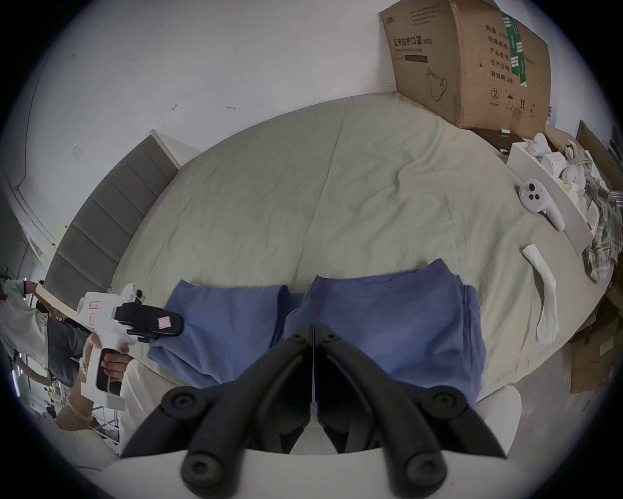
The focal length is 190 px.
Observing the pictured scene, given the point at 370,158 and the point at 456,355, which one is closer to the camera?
the point at 456,355

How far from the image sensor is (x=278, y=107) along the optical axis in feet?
2.73

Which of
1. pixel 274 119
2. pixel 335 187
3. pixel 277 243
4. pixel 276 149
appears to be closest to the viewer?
pixel 277 243

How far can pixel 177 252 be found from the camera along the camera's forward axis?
395 millimetres

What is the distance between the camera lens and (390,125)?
44.1cm

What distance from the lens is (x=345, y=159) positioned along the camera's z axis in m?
0.38

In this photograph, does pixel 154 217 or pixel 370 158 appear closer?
pixel 370 158

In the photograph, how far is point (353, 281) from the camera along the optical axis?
8.79 inches

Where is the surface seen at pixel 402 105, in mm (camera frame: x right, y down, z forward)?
(362, -572, 537)

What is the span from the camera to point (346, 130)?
47.9 cm

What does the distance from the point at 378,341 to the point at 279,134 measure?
2.408 feet

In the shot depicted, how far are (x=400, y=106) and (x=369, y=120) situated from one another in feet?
0.74

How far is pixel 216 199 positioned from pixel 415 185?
0.49 metres

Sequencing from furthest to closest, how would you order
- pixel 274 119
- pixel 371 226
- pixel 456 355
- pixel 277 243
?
pixel 274 119, pixel 277 243, pixel 371 226, pixel 456 355

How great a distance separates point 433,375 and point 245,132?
1.16 meters

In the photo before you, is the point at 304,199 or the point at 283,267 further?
the point at 304,199

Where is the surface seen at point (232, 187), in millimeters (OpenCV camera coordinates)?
(-221, -175, 474)

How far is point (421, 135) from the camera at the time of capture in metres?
0.37

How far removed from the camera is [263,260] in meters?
0.29

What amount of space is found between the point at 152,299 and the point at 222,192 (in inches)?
13.73

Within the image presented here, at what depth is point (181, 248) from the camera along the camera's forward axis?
15.58 inches

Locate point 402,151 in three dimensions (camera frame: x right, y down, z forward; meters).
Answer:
(0.204, -0.220, 0.348)

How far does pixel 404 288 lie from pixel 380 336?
0.06 metres
